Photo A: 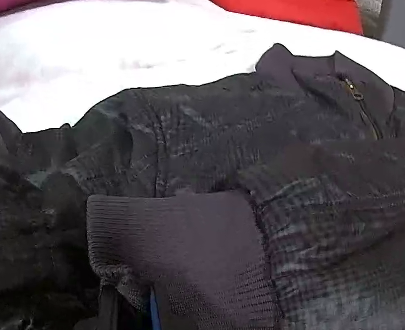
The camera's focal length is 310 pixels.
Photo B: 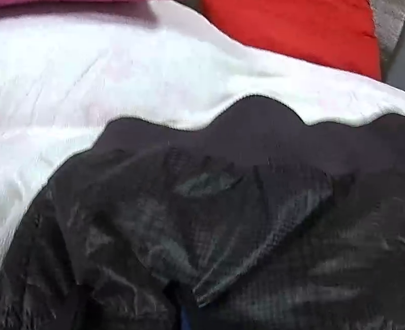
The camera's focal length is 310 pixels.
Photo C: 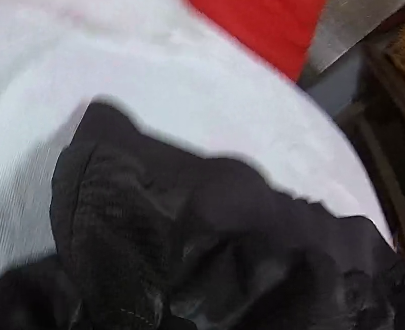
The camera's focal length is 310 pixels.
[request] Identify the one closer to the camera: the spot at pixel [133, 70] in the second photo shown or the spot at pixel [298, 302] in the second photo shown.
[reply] spot at pixel [298, 302] in the second photo shown
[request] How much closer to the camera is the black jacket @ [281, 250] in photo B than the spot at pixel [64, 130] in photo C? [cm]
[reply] 7.3
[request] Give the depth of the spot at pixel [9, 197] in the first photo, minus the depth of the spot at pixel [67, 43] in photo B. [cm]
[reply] -10.9
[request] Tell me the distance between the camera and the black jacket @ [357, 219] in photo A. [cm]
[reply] 14.8
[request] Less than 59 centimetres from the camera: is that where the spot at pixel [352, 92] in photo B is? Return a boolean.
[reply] True
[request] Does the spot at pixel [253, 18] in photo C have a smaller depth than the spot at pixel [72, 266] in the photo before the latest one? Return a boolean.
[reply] False
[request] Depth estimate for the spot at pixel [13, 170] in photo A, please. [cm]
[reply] 15.4
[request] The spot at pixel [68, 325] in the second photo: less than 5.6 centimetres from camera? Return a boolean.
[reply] False
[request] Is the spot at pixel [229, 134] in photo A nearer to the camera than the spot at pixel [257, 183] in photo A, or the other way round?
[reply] spot at pixel [257, 183] in photo A
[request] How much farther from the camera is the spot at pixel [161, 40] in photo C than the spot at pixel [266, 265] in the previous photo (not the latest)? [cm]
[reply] 26.9
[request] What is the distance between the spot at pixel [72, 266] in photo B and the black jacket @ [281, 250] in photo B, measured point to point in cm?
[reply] 8.1
